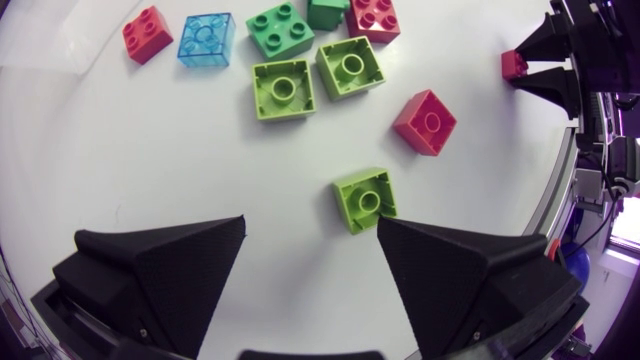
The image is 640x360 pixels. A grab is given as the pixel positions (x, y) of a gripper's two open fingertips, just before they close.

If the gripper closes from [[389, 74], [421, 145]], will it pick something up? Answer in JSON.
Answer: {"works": false, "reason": "finger_hits_object"}

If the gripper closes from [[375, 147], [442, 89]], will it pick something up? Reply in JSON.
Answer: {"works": true}

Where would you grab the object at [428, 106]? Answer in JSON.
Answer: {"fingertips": [[373, 141], [457, 119]]}

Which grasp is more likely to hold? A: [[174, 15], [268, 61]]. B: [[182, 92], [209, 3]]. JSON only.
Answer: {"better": "B", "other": "blocked"}

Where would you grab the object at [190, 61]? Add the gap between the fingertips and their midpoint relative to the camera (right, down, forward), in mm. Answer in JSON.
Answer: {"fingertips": [[201, 92], [216, 2]], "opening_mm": 71, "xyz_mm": [-69, -80, 126]}

